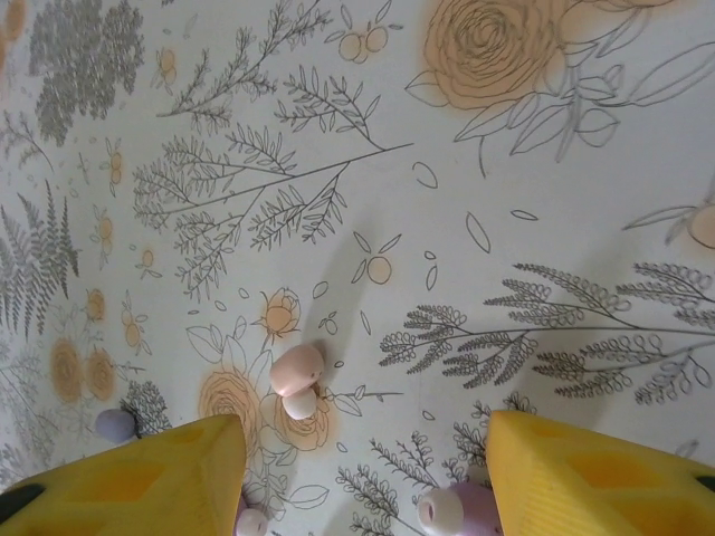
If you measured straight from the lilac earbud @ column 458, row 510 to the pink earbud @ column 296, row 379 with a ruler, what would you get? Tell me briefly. That's roughly 6.4 cm.
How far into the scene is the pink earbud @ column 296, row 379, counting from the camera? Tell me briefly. It's roughly 14.9 cm from the lens.
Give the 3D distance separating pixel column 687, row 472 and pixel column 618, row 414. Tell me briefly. 4.9 cm or so.
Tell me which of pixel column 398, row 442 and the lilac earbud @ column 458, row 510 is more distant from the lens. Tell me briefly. I think pixel column 398, row 442.
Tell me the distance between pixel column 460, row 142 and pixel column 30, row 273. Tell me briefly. Roughly 30.1 cm in a straight line.
